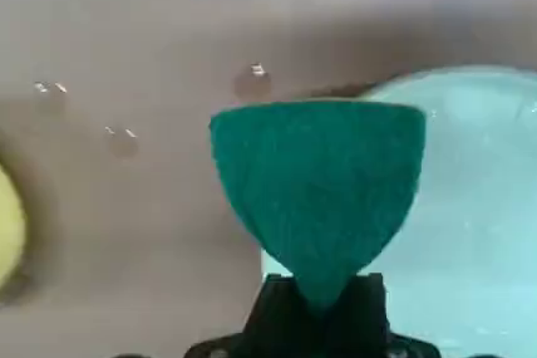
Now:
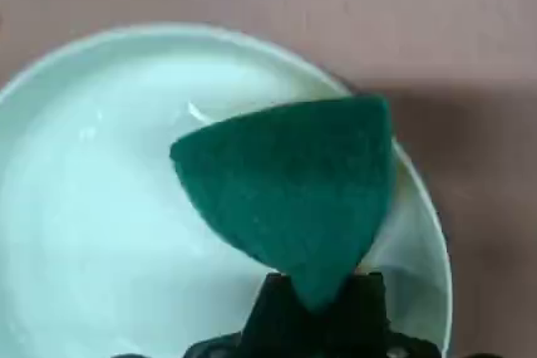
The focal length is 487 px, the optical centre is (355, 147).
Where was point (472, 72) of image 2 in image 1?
out of view
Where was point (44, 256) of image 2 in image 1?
hidden
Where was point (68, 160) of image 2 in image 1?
hidden
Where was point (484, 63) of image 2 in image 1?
out of view
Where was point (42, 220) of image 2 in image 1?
hidden
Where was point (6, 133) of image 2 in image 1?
hidden
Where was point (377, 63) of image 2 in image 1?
out of view
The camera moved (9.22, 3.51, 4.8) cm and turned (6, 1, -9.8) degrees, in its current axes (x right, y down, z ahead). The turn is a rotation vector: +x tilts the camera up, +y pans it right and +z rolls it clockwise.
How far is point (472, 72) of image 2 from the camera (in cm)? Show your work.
Match in image 1: out of view, so can't triangulate
Depth ≈ 16.3 cm
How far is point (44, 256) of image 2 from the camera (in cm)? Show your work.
Match in image 1: hidden, so can't triangulate
Depth ≈ 18.4 cm
